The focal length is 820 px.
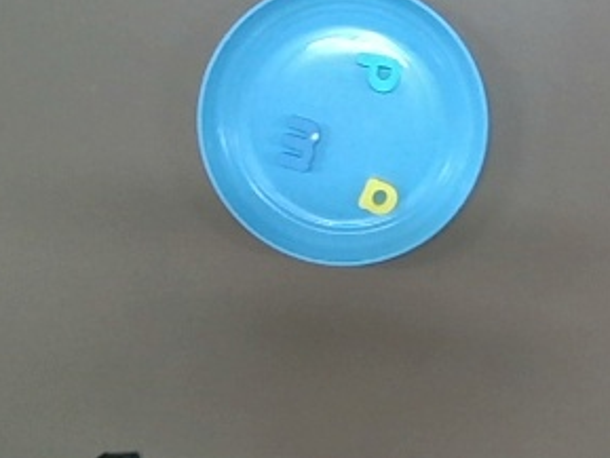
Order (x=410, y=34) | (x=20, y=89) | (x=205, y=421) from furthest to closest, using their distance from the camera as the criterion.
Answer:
(x=205, y=421) → (x=20, y=89) → (x=410, y=34)

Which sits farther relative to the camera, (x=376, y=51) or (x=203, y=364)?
(x=203, y=364)

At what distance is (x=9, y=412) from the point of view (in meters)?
0.665

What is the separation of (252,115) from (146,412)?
0.242 m

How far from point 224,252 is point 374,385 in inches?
5.90

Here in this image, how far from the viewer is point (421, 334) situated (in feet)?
2.013

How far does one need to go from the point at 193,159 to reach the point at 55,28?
0.426 ft

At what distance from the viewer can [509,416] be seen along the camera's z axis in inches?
24.43

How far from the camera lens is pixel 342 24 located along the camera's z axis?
55.9 centimetres

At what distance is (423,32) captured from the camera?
55.0 cm

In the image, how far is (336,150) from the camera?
0.581 m

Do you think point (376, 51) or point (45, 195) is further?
point (45, 195)

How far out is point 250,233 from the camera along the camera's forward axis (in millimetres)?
611

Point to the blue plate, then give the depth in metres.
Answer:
[440,66], 0.555 metres

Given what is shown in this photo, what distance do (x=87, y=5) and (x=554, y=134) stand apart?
13.38 inches

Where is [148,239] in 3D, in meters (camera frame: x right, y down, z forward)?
(-0.111, 0.006, 0.621)

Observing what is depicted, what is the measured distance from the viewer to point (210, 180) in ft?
1.985

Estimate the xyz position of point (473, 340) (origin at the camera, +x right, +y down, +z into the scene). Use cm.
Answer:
(12.7, 8.4, 61.0)
